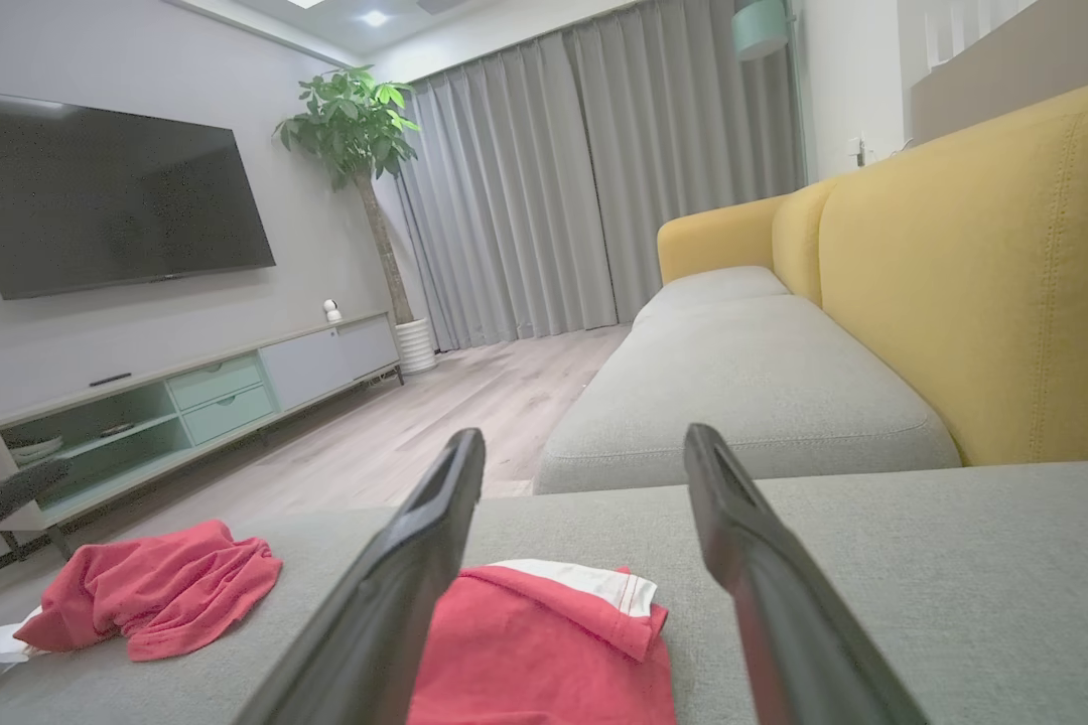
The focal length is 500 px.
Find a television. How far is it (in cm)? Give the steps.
Pixel: (103, 191)
Opposite edges: (92, 109), (114, 284)
Size in the image = √((114 - 92)² + (284 - 109)²) = 176 px
Real size ≈ 72.6 cm
Distance = focal length · real size / size in the image = 500 · 72.6 / 176 = 206.2 cm
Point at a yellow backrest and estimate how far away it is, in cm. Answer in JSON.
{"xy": [1042, 283], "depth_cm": 46.5}
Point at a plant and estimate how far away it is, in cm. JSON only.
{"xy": [350, 111], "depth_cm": 303.9}
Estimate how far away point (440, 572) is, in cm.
8.3
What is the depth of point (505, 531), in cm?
45.9
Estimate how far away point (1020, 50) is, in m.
0.90
